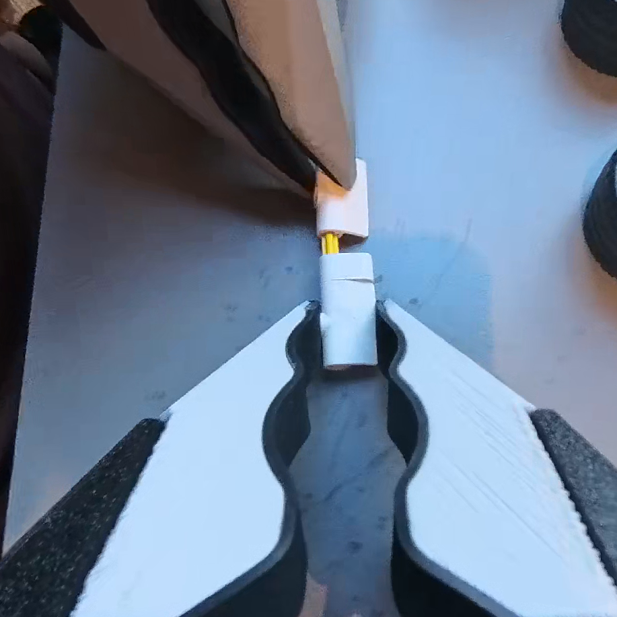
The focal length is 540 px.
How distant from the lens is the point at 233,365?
0.110 meters

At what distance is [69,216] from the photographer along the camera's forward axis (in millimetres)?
185

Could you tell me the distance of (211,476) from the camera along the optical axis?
3.22 inches

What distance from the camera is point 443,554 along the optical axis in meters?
0.067

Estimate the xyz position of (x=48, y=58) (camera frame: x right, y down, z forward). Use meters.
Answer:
(-0.143, -0.135, 0.335)

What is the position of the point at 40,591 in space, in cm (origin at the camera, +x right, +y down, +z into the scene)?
(-3.2, 3.5, 6.6)

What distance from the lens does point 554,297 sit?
0.146 meters

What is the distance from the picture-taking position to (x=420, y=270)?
156mm

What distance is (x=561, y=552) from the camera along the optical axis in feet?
0.217

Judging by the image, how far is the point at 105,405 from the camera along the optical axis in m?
0.162

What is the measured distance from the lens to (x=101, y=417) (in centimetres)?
16.1
